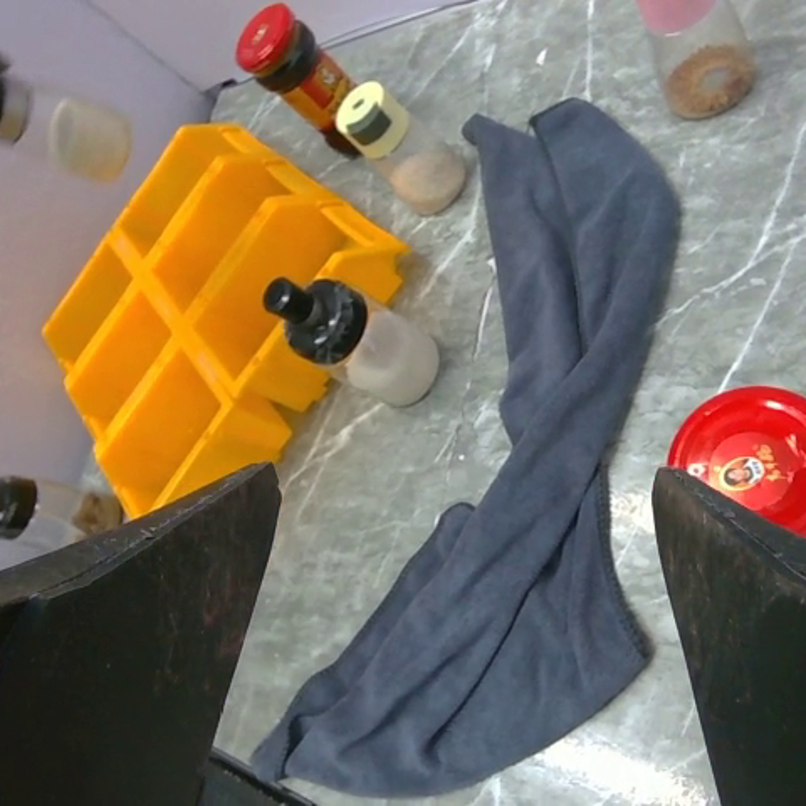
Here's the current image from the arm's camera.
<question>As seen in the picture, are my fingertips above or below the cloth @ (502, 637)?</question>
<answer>above</answer>
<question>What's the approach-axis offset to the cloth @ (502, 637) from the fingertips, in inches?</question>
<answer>2.7 in</answer>
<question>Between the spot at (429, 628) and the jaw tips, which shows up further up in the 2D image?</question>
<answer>the jaw tips</answer>
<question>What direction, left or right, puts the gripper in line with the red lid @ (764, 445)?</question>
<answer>right</answer>
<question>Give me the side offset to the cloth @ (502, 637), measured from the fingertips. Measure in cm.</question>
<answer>1.6 cm to the right</answer>
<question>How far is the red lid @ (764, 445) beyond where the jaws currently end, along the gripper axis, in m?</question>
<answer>0.063 m</answer>
